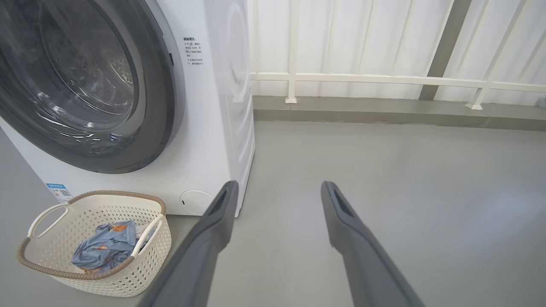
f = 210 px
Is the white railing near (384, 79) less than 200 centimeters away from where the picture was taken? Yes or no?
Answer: Yes.
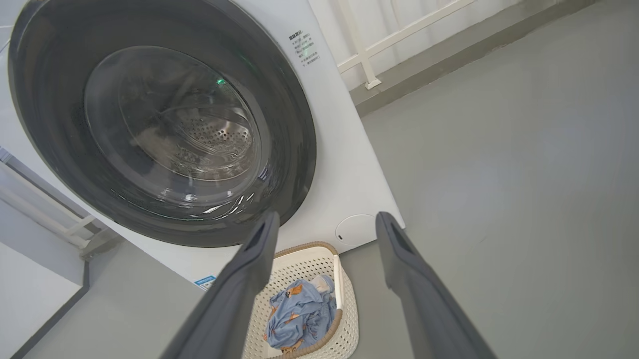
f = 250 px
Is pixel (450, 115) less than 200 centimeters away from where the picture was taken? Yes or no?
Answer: Yes.
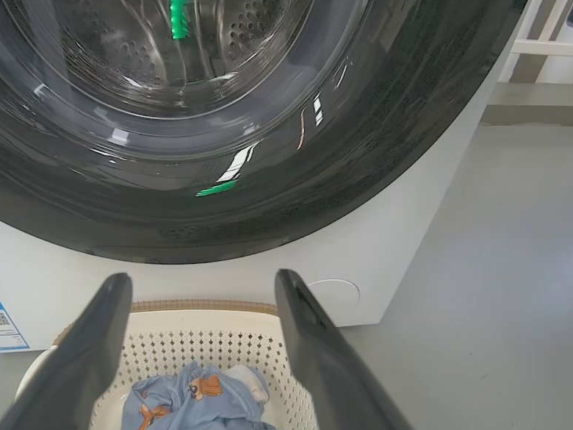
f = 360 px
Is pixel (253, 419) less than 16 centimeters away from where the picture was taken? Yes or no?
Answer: No.
